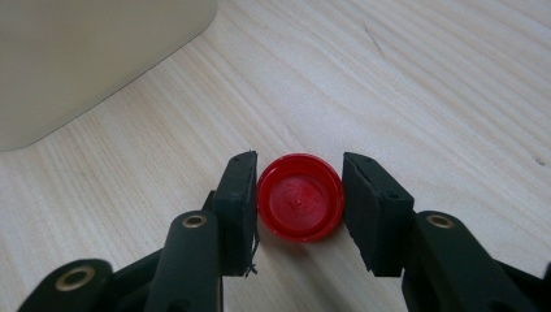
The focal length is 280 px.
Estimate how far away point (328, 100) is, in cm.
13.3
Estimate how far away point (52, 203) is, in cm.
11.9
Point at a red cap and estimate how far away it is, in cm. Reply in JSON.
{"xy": [300, 194], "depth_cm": 9.2}
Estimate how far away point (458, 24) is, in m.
0.15
